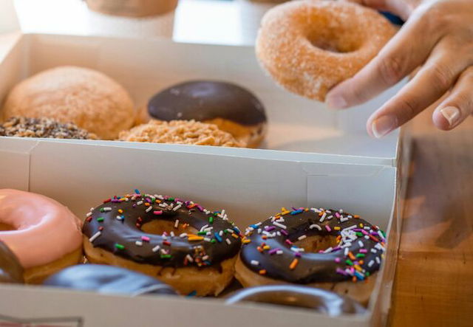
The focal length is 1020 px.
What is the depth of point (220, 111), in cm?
77.4
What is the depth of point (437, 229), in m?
0.664
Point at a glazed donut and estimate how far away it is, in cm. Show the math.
Position in the image: (164, 241)
Endpoints: (86, 221), (235, 259)
Size in the image = sqrt((235 - 86)^2 + (259 - 221)^2) = 154 px
True size ≈ 8.7 cm
Distance = focal length * true size / size in the image = 1020 * 8.7 / 154 = 57.6 cm
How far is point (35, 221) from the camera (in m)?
0.585
